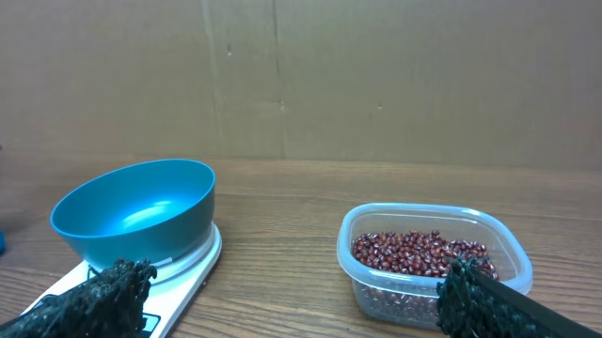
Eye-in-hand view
In a left-to-right mirrored copy of this picture, which half holds the part of the scale located at (182, 273): left or right? -> Right
If something struck the bowl located at (134, 216) on its left as seen in the photo, would the bowl located at (134, 216) move toward the edge or the middle of the frame? -> The middle
